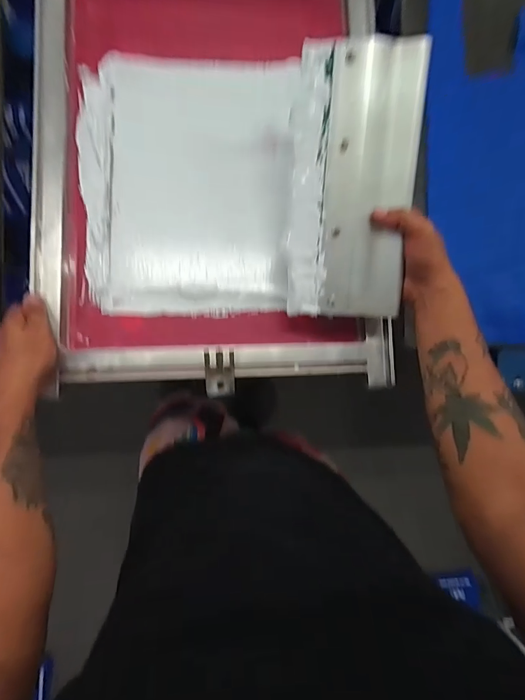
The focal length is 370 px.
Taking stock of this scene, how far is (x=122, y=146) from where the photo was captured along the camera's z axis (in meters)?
0.523

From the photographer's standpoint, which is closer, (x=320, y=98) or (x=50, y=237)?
(x=320, y=98)

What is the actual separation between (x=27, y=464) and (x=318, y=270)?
389mm

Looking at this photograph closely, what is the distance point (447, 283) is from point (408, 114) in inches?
7.55

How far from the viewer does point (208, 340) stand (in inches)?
20.32

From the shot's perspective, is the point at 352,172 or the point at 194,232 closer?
the point at 352,172

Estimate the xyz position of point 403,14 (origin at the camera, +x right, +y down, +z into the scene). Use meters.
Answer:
(0.218, -0.519, 0.576)

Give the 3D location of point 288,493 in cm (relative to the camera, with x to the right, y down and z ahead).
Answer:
(2.5, 14.3, 37.0)

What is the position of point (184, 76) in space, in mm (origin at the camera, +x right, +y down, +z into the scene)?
(-114, -399, 542)

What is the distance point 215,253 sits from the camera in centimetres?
53.2

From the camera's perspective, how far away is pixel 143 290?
20.44 inches

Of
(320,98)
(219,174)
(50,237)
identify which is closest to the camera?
(320,98)

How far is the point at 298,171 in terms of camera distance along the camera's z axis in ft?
1.471

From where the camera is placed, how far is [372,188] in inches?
16.95

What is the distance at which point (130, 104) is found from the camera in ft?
1.731

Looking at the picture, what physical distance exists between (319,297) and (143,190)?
11.57 inches

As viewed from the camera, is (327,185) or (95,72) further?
(95,72)

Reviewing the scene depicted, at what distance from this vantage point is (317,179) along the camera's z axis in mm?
445

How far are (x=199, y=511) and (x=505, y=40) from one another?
788 millimetres

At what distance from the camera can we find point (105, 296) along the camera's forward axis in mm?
511

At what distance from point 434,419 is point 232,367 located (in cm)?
24.9

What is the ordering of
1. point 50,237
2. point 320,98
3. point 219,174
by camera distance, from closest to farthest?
point 320,98 → point 50,237 → point 219,174

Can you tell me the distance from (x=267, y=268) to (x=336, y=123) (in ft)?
0.640
